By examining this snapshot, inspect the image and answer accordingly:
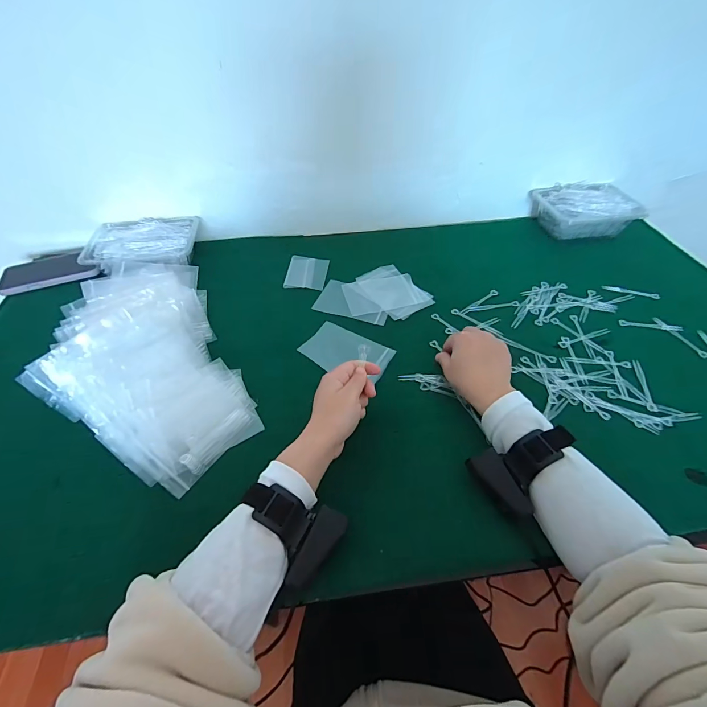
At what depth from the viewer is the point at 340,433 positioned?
37.0 centimetres

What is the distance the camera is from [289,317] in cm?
54.3

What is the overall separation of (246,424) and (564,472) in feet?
1.14

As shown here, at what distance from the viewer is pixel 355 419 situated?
38.3cm

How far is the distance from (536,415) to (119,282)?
0.58 meters

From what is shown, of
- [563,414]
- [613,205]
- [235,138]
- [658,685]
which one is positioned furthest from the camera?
[235,138]

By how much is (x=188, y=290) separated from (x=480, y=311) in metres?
0.45

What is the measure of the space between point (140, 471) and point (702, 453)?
2.101ft

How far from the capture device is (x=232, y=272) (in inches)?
24.17

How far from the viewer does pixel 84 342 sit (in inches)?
16.54

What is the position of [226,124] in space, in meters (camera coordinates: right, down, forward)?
(-0.279, -0.503, 0.787)

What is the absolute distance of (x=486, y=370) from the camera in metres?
0.41

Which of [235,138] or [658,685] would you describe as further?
[235,138]

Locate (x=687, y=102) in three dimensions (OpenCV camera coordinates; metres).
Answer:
(0.743, -0.558, 0.795)

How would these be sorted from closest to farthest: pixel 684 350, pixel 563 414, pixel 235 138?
pixel 563 414
pixel 684 350
pixel 235 138

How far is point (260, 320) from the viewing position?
0.53m

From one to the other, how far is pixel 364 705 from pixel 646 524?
0.32 meters

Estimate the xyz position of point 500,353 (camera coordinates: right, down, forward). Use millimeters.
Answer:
(178, 0, 433)

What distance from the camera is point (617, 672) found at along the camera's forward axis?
246 mm

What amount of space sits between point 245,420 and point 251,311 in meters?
0.18

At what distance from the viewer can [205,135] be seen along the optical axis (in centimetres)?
79.3

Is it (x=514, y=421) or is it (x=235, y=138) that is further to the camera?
(x=235, y=138)

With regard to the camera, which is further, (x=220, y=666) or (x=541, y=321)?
(x=541, y=321)
